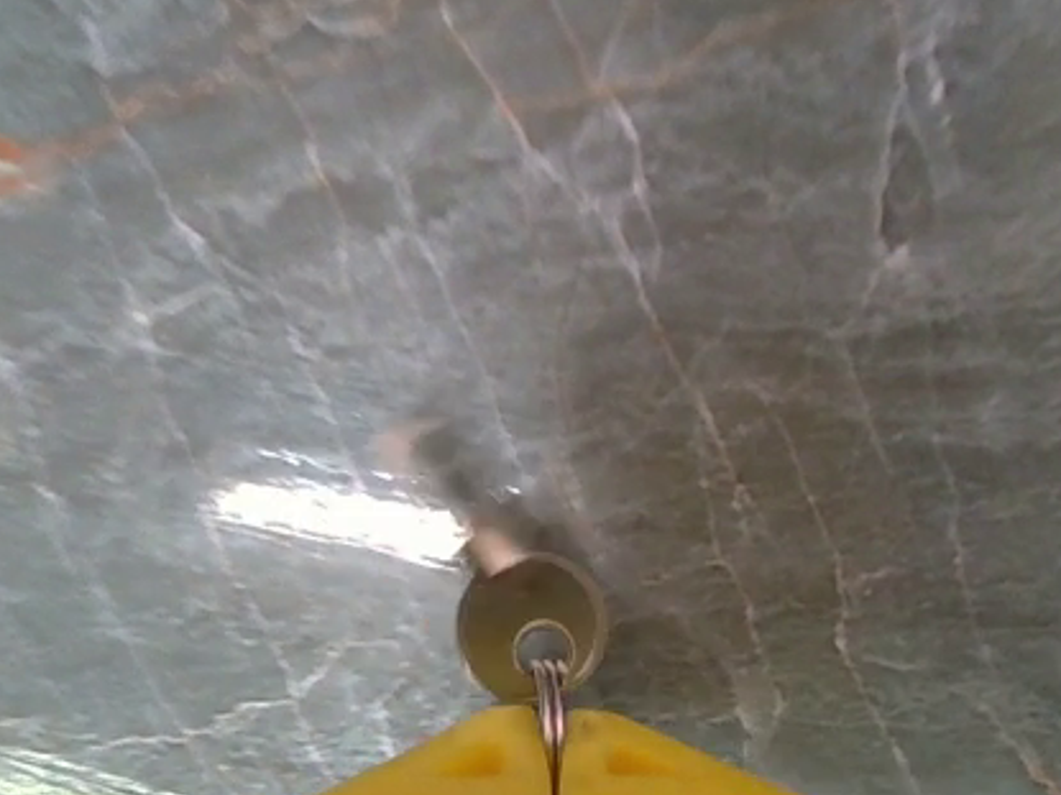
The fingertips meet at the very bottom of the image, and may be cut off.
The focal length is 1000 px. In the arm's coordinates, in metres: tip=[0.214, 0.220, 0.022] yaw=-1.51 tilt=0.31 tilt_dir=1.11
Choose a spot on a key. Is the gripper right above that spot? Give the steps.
Key: pixel (530, 622)
Where the gripper would land: (585, 715)
Error right in the image ≈ -0.005 m
Error up in the image ≈ 0.009 m
Image right, in the arm's axes = (cos(yaw), sin(yaw)) = (cos(-1.51), sin(-1.51)) = (0.061, -0.998)
Image up, in the arm's axes = (-sin(yaw), cos(yaw)) = (0.998, 0.061)
Move = error right × image right + error up × image up = -0.005 × (0.061, -0.998) + 0.009 × (0.998, 0.061) = (0.009, 0.006) m
Target = tip + move = (0.214, 0.220) + (0.009, 0.006) = (0.223, 0.226) m
Distance to move = √(0.009² + 0.006²) = 0.011 m
Lined up (within 0.02 m)? 0.011 < 0.02, so yes
